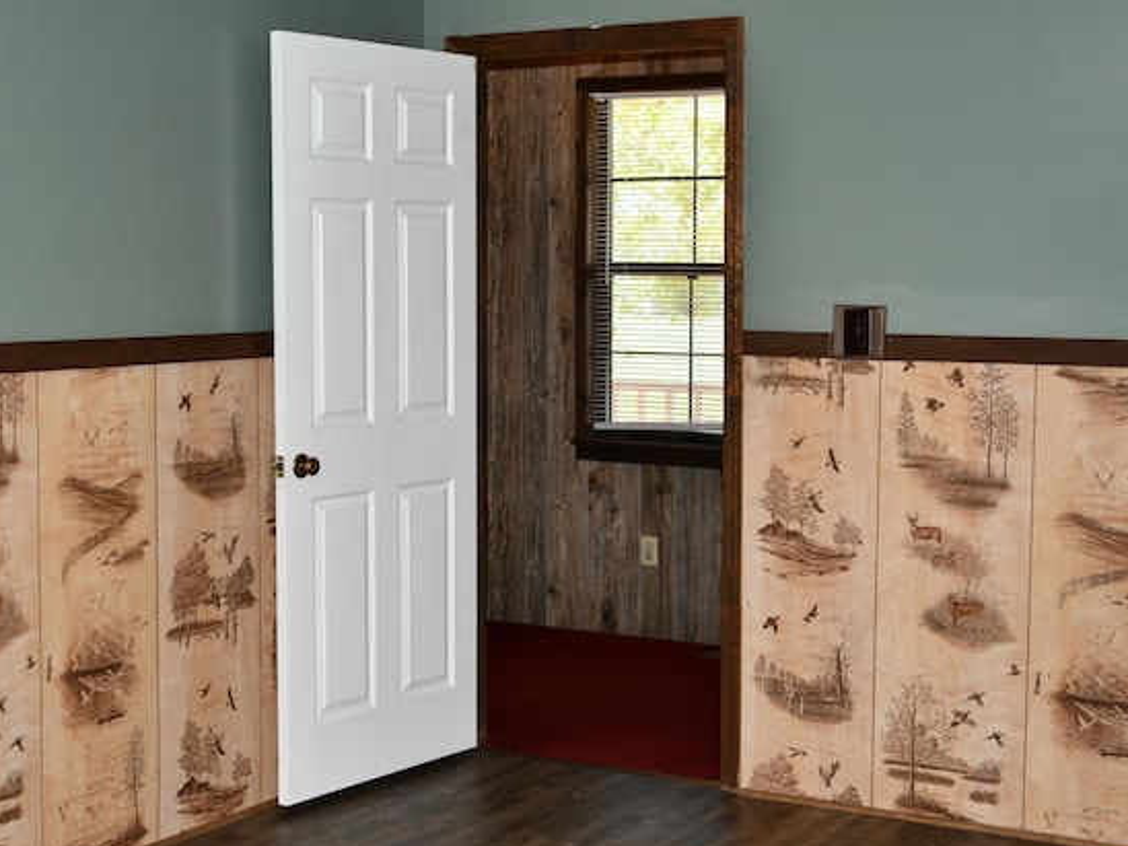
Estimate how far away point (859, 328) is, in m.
4.84
